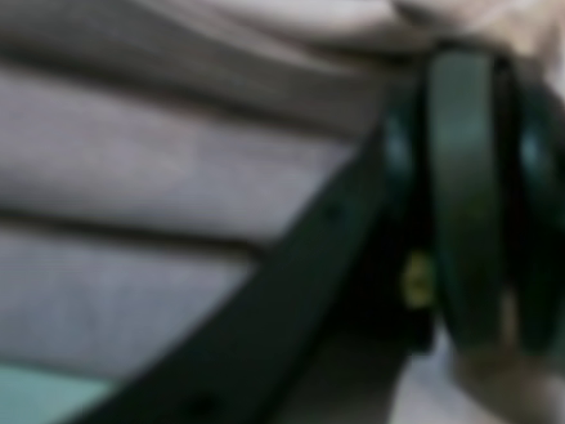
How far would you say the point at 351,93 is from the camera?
0.115m

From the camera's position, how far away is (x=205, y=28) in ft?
0.380

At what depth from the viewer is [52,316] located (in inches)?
5.59

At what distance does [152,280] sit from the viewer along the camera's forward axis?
0.137 m

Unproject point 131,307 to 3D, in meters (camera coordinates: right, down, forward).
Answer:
(-0.024, 0.016, 0.138)

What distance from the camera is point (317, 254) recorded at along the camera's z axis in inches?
3.14

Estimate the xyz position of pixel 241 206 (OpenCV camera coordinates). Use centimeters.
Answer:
(-0.6, -0.1, 12.7)

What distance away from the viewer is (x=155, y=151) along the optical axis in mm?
129

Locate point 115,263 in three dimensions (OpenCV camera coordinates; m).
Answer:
(-0.027, 0.009, 0.138)

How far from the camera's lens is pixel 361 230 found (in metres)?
0.082

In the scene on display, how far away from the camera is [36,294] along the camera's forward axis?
14.2 cm

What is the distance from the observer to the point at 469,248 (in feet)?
0.284
